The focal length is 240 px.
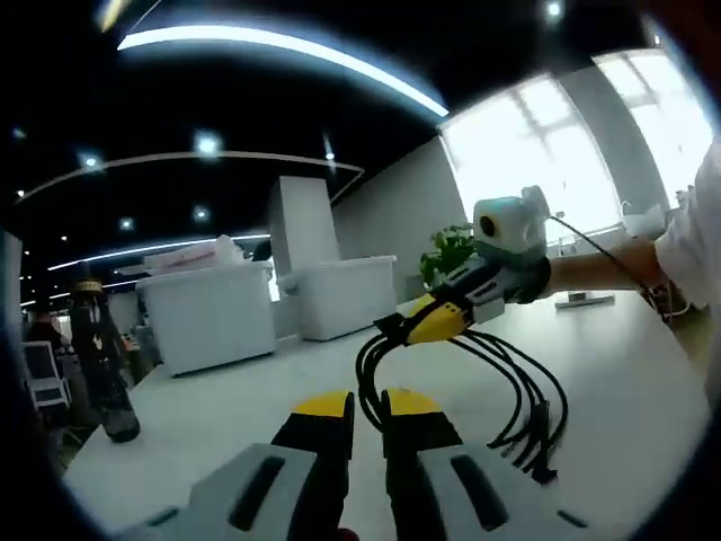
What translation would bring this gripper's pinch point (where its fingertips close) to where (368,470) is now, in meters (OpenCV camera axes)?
(0.003, 0.102, 0.014)

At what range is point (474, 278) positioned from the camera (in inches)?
9.32

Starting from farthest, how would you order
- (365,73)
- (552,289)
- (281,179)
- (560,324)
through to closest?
1. (281,179)
2. (365,73)
3. (560,324)
4. (552,289)

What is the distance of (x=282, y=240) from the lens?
2.957 metres

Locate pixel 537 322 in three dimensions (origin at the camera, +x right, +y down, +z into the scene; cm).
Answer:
(32.7, 9.4, 36.6)

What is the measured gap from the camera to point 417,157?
295.3 centimetres

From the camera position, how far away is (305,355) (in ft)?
1.908

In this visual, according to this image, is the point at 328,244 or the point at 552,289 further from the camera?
the point at 328,244

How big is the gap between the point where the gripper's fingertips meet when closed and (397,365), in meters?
0.282

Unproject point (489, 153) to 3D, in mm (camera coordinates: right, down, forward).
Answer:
(1364, -1356, 2171)

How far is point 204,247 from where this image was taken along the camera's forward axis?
0.545m

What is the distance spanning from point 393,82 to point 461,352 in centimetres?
217.9

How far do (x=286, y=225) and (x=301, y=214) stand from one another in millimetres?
276

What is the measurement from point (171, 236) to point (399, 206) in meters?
4.554

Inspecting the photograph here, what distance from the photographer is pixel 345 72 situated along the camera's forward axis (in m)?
1.725

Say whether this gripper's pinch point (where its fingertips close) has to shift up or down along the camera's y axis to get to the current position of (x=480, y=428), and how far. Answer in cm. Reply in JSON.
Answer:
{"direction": "down", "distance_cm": 8.2}

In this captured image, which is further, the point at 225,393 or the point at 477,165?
the point at 477,165

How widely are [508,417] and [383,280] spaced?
0.730m

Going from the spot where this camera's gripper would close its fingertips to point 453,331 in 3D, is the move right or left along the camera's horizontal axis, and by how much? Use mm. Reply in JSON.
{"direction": "right", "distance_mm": 83}

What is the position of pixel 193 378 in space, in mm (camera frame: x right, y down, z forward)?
(-447, 265, 439)

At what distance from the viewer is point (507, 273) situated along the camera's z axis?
211mm

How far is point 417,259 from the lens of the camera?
10.404 feet

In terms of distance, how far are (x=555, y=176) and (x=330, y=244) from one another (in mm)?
2876

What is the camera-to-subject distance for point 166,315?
0.446 meters

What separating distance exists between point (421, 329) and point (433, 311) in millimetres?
22

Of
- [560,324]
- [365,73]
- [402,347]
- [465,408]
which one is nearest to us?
[465,408]
